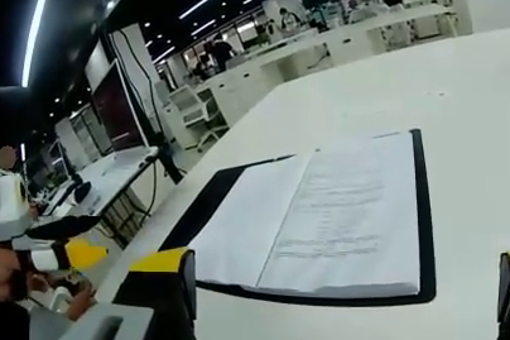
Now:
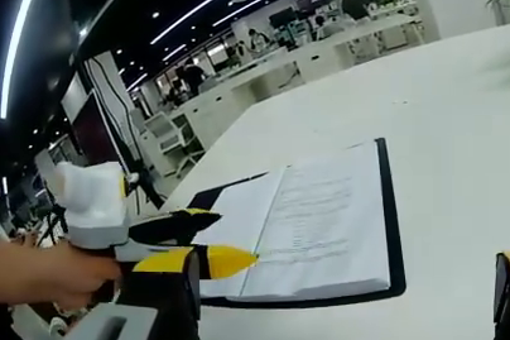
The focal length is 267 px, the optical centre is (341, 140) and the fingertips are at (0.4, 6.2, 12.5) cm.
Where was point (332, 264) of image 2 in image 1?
[359, 262]
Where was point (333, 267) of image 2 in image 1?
[360, 265]
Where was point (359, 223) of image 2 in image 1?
[390, 219]
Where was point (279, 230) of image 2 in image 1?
[303, 219]
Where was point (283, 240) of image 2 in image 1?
[306, 231]
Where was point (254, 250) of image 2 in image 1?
[274, 239]
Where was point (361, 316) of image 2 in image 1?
[387, 320]
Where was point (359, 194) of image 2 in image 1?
[391, 187]
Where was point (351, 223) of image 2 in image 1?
[381, 218]
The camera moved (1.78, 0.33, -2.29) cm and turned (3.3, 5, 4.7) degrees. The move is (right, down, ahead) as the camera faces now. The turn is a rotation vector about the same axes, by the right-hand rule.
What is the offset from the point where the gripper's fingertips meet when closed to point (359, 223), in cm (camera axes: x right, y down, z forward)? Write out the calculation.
In image 1: (390, 219)
Lens distortion: too large to triangulate
Depth by eye ≈ 32.1 cm
Right of the camera ≈ 2.2 cm
Down from the camera ≈ 10.3 cm
From the fingertips = (right, down, depth) − fingertips = (2.2, 10.3, 32.1) − (0.4, 6.2, 12.5) = (1.8, 4.1, 19.6) cm
Between the fingers? no
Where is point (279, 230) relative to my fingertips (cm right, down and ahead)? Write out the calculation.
In image 1: (303, 219)
Lens distortion: too large to triangulate
Depth by eye ≈ 36.4 cm
Right of the camera ≈ -9.0 cm
Down from the camera ≈ 13.0 cm
From the fingertips = (right, down, depth) − fingertips = (-9.0, 13.0, 36.4) − (0.4, 6.2, 12.5) = (-9.4, 6.8, 23.9) cm
Between the fingers? no
